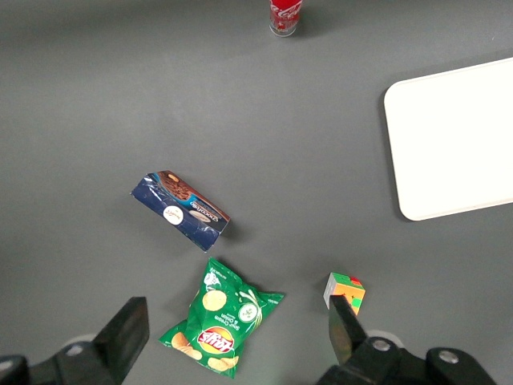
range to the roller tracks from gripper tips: not in view
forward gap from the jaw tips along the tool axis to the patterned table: not in this picture
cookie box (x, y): [180, 210]
